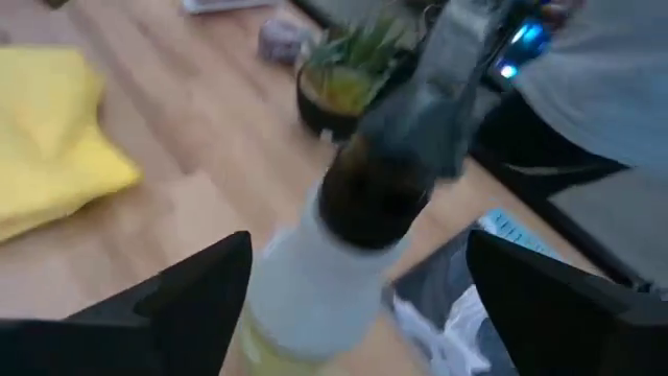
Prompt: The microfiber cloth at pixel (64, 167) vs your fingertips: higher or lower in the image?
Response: Higher.

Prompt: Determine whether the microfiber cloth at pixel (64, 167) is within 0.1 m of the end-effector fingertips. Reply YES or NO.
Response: NO.

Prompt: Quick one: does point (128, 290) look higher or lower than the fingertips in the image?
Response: Lower.

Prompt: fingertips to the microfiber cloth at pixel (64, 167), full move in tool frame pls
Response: 0.241 m to the left; 0.028 m down; 0.179 m forward.

